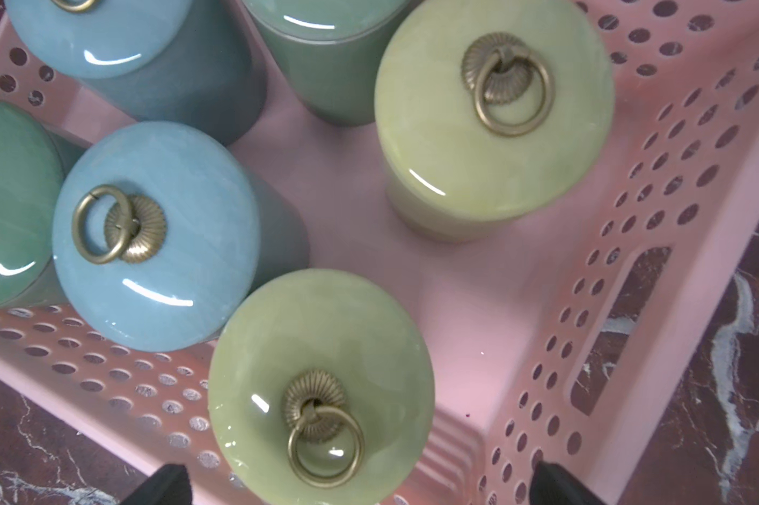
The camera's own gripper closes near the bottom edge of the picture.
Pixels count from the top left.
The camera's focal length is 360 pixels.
By how much should the gripper move forward to bring its tips level with the basket at [689, 182]?

Around 0.079m forward.

Is the tea canister at [320, 361] inside 0.05m of the manipulator's finger tips?

yes

What side-to-side motion aligns the claw with the basket at [689, 182]?

0.127m to the right.

Am I supposed to move up or down in my camera frame to point at the basket at [689, 182]?

That's a move up.

